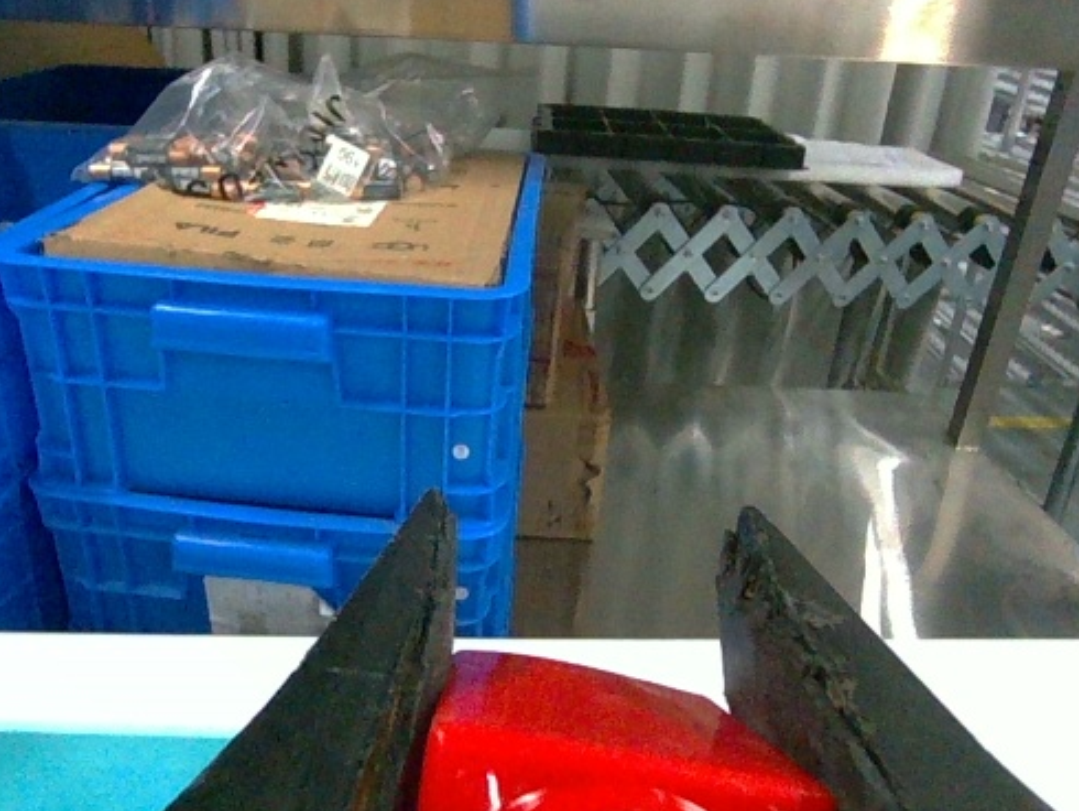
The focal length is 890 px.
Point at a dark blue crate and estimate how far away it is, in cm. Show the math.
Location: (267, 391)
Endpoints: (40, 415), (527, 341)
Apparent size = sqrt((527 - 40)**2 + (415 - 341)**2) = 493 px
True size ~ 31.0 cm
Depth = focal length * true size / apparent size = 890 * 31.0 / 493 = 56.0 cm
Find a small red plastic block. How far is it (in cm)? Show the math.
Location: (560, 765)
Endpoints: (426, 759), (785, 759)
Apparent size = 785 - 426 = 359 px
True size ~ 3.0 cm
Depth = focal length * true size / apparent size = 890 * 3.0 / 359 = 7.4 cm
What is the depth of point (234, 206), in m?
0.686
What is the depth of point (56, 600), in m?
0.638
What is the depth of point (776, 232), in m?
1.337
